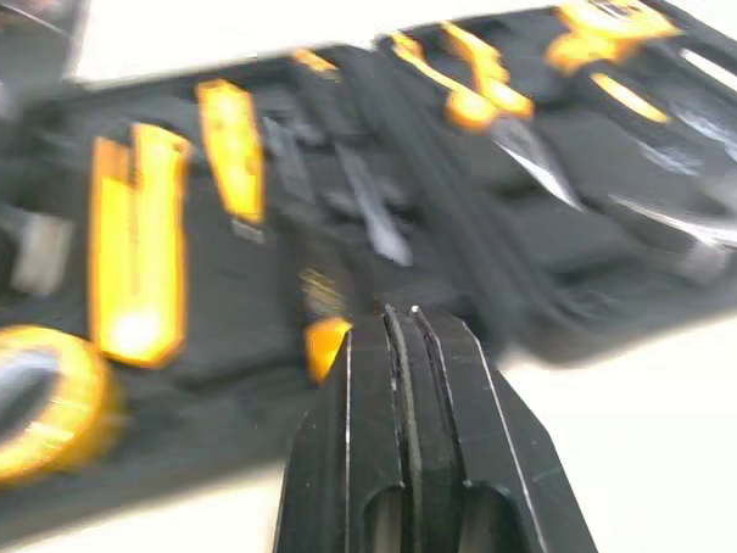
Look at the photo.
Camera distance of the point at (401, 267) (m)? 0.176 metres
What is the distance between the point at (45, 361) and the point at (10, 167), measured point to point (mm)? 112 millimetres
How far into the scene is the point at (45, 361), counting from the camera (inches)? 6.1 inches
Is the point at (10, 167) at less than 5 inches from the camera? no
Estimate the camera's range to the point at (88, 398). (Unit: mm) 144 millimetres
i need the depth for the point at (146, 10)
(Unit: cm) 40.4 centimetres
